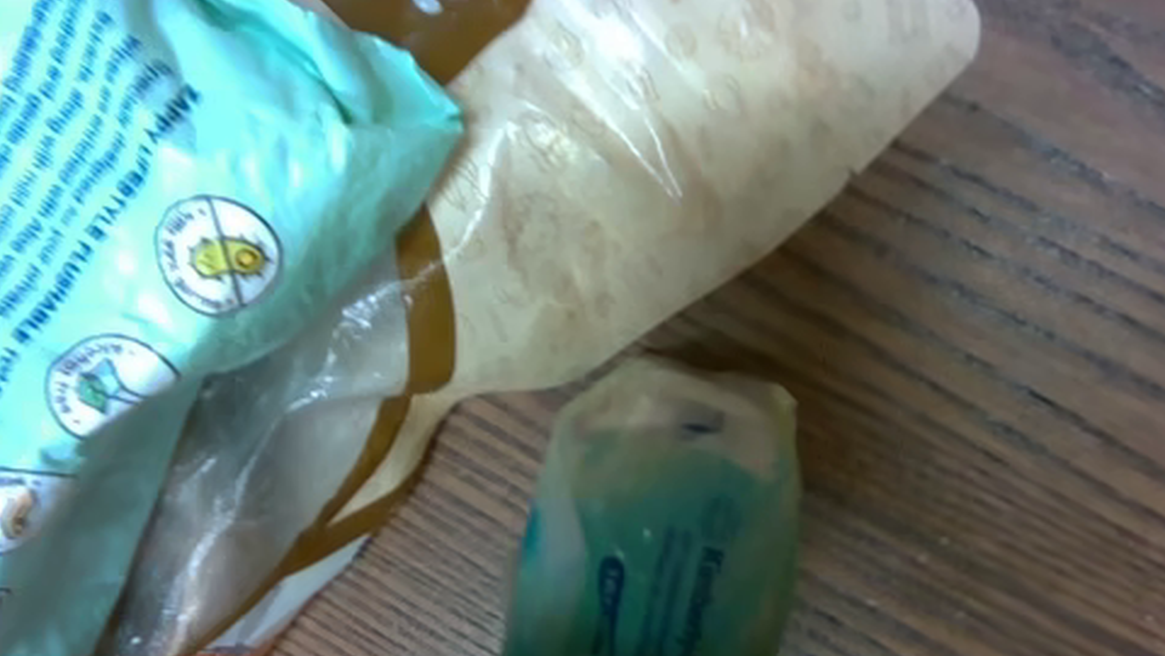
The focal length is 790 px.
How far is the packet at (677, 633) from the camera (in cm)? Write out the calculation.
Real span ≈ 2.7 cm
Edges: (512, 603), (775, 652)
Span in the image = √((775 - 512)² + (652 - 603)²) = 268 px
Depth = focal length × real span / span in the image = 790 × 2.7 / 268 = 8.0 cm
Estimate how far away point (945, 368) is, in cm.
11.6
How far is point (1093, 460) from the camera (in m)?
0.114
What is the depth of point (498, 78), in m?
0.101
